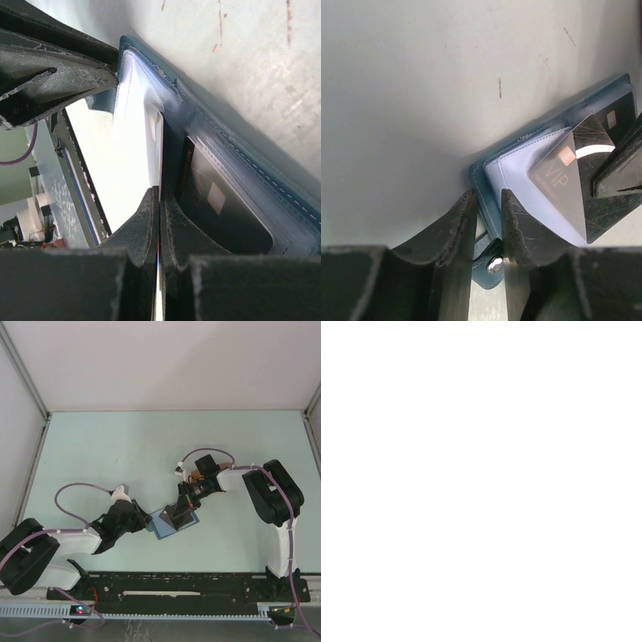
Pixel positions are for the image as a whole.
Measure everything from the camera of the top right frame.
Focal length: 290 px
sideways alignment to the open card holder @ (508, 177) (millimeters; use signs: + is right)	12
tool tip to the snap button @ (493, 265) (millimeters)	41
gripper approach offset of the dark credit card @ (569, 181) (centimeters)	2.2
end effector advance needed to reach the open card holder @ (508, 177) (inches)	0.4
